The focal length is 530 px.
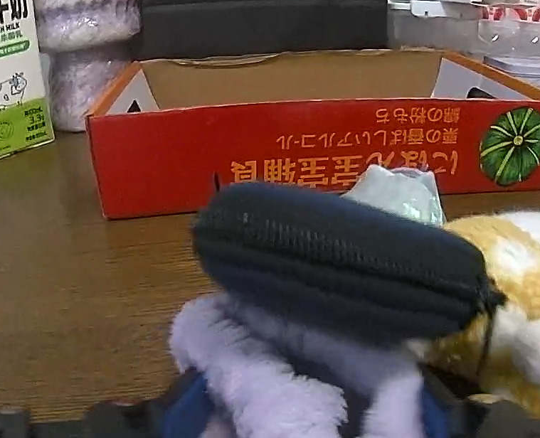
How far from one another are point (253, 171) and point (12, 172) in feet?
0.846

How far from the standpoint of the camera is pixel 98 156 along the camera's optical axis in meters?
0.320

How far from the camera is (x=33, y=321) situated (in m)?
0.246

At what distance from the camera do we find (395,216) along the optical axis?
126 millimetres

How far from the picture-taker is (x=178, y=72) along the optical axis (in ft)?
1.708

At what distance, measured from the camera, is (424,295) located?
118 mm

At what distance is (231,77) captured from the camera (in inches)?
20.81

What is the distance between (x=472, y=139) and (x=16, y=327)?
30.3 centimetres

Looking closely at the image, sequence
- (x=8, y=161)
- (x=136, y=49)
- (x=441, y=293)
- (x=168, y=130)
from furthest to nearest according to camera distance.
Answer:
1. (x=136, y=49)
2. (x=8, y=161)
3. (x=168, y=130)
4. (x=441, y=293)

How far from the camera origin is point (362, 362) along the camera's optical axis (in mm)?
131

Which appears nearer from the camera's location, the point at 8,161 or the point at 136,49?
the point at 8,161

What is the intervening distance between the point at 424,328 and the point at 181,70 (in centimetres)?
45.5

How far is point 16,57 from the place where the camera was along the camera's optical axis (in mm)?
471

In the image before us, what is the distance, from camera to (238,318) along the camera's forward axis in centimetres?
15.2

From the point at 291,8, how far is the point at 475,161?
27.1 cm

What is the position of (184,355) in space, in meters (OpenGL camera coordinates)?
(-0.026, -0.040, -0.152)

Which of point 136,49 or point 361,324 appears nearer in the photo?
point 361,324

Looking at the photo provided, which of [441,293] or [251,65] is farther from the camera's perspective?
[251,65]

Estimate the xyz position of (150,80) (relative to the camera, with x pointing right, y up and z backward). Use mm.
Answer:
(-123, 141, -520)

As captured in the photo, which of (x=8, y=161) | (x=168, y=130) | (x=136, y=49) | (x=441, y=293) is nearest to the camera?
(x=441, y=293)

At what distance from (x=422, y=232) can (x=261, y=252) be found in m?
0.039

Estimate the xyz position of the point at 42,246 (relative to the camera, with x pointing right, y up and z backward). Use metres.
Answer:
(-0.146, -0.016, -0.318)

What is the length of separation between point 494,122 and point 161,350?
0.855 feet
